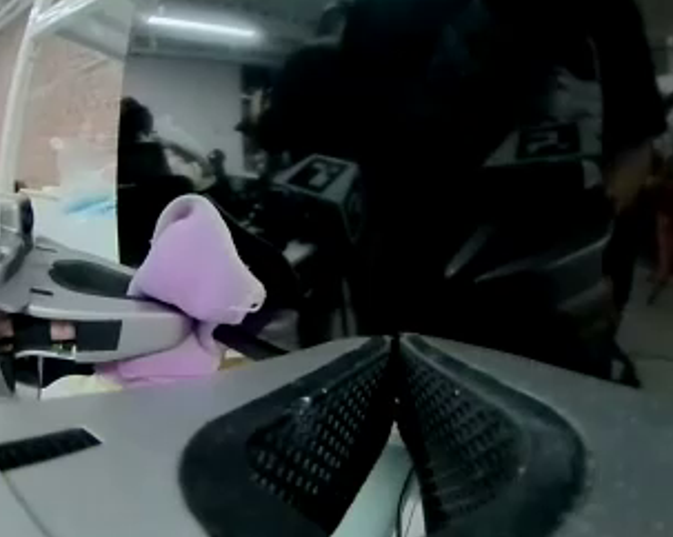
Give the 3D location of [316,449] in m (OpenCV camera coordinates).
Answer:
(-0.006, 0.046, 0.085)

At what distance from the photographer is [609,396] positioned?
0.062 m

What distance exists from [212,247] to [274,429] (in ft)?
0.464

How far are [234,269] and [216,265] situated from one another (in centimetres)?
1.1

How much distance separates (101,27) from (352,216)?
86.7 cm

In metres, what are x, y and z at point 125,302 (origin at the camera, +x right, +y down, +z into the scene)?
(-0.125, 0.026, 0.196)

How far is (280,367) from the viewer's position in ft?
0.309

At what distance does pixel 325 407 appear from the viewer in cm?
8.6

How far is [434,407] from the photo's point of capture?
96 millimetres

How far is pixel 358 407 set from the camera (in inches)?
3.95

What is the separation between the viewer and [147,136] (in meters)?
0.297

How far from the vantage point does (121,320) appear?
0.186 meters

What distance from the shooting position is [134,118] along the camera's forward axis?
30.6 cm

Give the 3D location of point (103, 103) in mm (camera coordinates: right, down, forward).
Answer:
(-1235, -750, 1446)

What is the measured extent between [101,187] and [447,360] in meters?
0.602

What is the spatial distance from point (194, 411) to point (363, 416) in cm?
5.0

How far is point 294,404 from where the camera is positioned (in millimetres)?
77
